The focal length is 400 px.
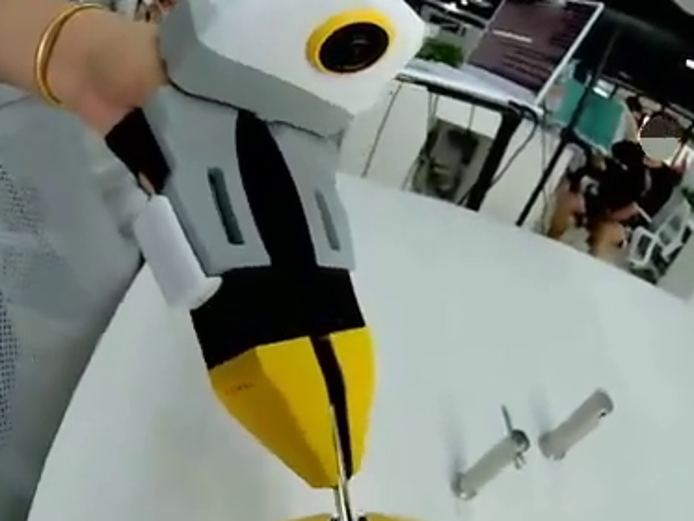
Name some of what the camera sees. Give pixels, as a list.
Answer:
- cotter pin (341, 503)

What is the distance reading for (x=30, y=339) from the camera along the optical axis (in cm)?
20.1

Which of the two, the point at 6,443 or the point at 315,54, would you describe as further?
the point at 6,443

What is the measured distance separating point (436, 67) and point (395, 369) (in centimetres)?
62.2

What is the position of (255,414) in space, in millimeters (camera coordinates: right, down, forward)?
(-24, 39, 95)

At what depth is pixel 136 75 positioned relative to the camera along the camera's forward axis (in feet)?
0.361

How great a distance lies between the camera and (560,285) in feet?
1.520

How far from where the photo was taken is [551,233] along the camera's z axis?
7.031 ft

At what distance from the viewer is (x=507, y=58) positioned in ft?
2.131

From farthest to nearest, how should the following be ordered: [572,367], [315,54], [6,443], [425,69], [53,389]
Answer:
[425,69] > [572,367] > [53,389] > [6,443] > [315,54]

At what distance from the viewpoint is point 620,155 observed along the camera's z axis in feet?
5.718

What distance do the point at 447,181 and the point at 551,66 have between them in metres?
1.933

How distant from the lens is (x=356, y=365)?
4.73 inches

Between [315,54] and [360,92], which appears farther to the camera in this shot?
[360,92]

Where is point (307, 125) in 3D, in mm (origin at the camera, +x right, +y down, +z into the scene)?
(-14, -53, 148)

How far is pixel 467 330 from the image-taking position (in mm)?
331

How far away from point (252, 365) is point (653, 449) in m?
0.402

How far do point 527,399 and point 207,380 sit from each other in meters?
0.243
